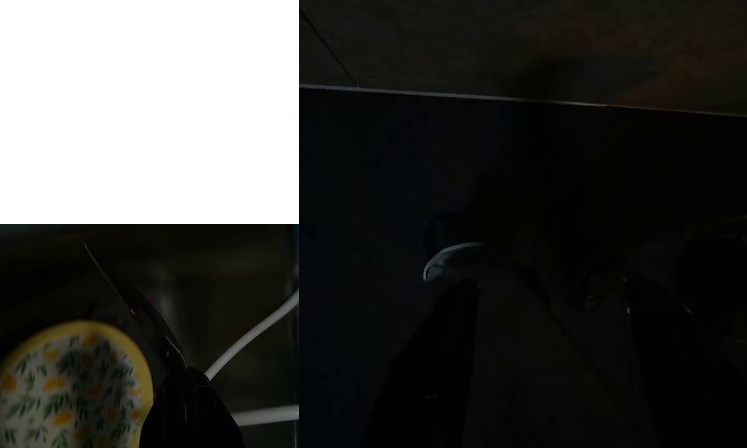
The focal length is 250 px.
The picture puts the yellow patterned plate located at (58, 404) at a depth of 10 inches.
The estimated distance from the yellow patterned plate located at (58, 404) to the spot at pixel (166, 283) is 7 inches.
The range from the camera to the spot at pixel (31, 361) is 9 inches.
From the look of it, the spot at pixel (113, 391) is 11 inches from the camera.
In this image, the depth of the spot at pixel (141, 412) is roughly 12 inches.
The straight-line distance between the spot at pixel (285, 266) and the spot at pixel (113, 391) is 10 inches.
